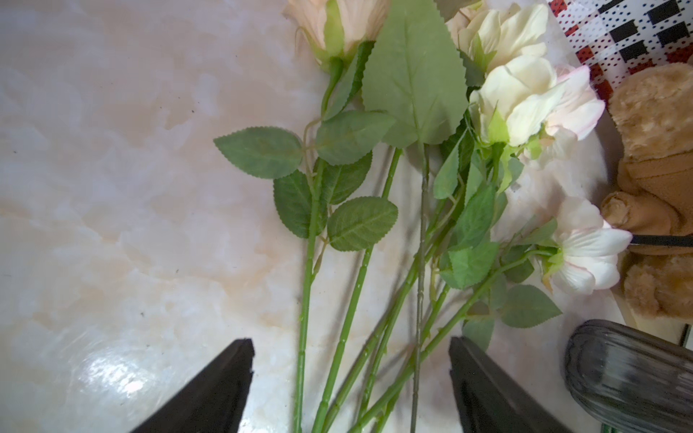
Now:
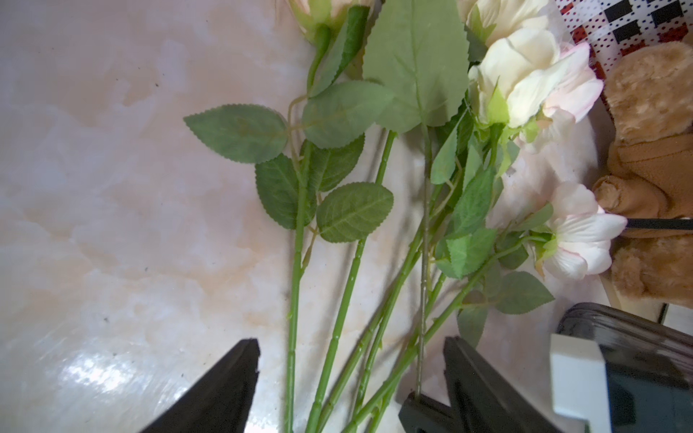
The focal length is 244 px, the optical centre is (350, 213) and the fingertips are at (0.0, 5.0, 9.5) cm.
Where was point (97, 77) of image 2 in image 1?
[145, 106]
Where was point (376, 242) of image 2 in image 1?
[382, 253]
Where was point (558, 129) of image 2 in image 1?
[561, 146]
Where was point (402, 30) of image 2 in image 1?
[397, 57]
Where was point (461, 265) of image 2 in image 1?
[463, 276]
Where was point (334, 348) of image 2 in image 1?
[341, 351]
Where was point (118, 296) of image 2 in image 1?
[153, 293]
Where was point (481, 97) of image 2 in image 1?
[482, 119]
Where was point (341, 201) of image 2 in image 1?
[349, 214]
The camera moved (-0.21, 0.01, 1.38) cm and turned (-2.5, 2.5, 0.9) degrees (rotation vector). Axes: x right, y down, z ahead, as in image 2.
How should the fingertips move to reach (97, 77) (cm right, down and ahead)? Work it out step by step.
Match in image 1: (145, 106)
Lens distortion: small
Corrected for the turn = (145, 106) rotated by (2.5, -2.5, -0.9) degrees = (120, 92)
Disparity in x = 120 - 97 = 23 px
Pixels from centre = 120 - 350 = -230 px
Depth = (focal length × move right - pixels from centre × move ahead) / disparity = (244 × (-0.21) - (-230) × 1.38) / 23 = (-51.24 - (-317.4)) / 23 = 266.16 / 23 = 11.6 cm
Right of the camera ≈ -12.1 cm
Down from the camera ≈ -6.1 cm
From the fingertips = (right, down, depth) - fingertips = (-12.1, -6.1, 11.6) - (0.0, 5.0, 9.5) = (-12.1, -11.1, 2.1) cm
Is that point where the fingertips would close? no
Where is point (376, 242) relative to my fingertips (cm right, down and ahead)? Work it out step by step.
Match in image 1: (382, 253)
Lens distortion: small
Corrected for the turn = (382, 253) rotated by (2.5, -2.5, -0.9) degrees = (372, 242)
Disparity in x = 372 - 376 = -4 px, too small to triangulate
Depth by eye ≈ 18.6 cm
Right of the camera = (x - centre x) × depth / focal length = (376 - 350) × 18.6 / 244 = 2.0 cm
Down from the camera = (y - centre y) × depth / focal length = (242 - 213) × 18.6 / 244 = 2.2 cm
From the fingertips = (right, down, depth) - fingertips = (2.0, 2.2, 18.6) - (0.0, 5.0, 9.5) = (2.0, -2.8, 9.1) cm
Is that point where the fingertips would close? no
